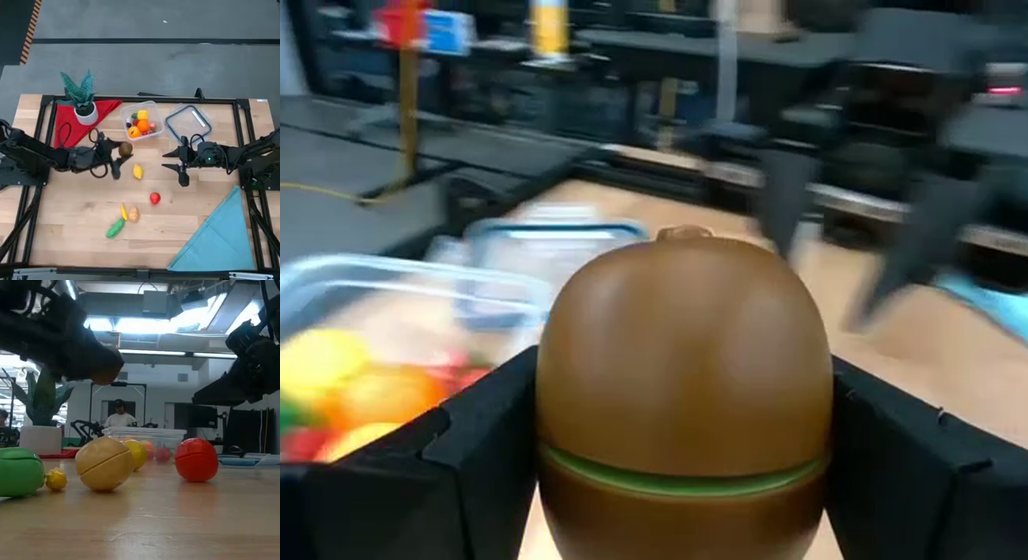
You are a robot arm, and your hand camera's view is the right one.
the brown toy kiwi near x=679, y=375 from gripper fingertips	3.7 centimeters.
